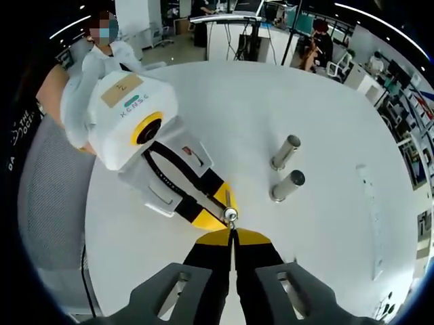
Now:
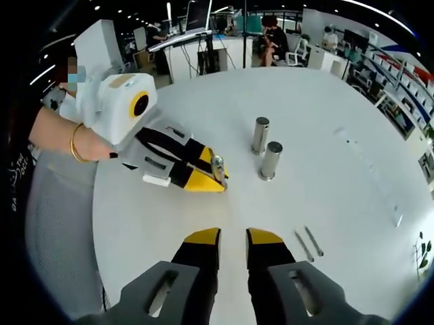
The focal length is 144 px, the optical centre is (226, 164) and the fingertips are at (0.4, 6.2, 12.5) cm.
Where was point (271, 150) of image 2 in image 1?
[293, 181]
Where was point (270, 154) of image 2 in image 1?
[290, 182]
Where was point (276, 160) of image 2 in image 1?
[293, 189]
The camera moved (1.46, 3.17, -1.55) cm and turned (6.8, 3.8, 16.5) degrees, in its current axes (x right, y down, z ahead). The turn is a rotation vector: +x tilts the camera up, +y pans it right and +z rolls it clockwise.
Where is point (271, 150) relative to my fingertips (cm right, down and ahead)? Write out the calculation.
Same point in image 1: (293, 181)
Lens distortion: small
Corrected for the turn = (293, 181) rotated by (-6.8, -3.8, -16.5) degrees = (287, 179)
Shift in y = 179 - 150 = 29 px
Pixels from centre = 179 - 164 = 15 px
Depth = (focal length * move down - pixels from centre * move ahead) / shift = (144 * 3.17 - 15 * (-1.55)) / 29 = (456.48 - (-23.25)) / 29 = 479.73 / 29 = 16.5 cm
Right of the camera ≈ 5.4 cm
Down from the camera ≈ -1.7 cm
Offset = (right, down, depth) - fingertips = (5.4, -1.7, 16.5) - (0.4, 6.2, 12.5) = (5.0, -7.9, 4.0) cm
Between the fingers? no
